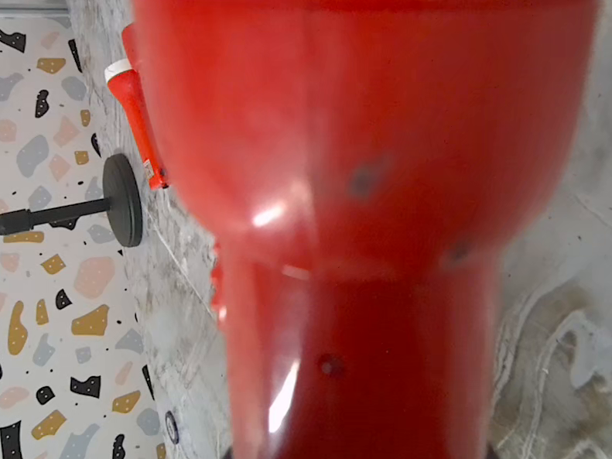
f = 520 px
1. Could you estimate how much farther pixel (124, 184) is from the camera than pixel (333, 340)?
60.5 cm farther.
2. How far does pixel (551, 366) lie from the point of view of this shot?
Pixel (551, 366) sits about 21.0 cm away.
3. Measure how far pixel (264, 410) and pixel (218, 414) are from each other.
It's about 52.7 cm.
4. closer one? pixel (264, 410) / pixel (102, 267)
Pixel (264, 410) is closer.
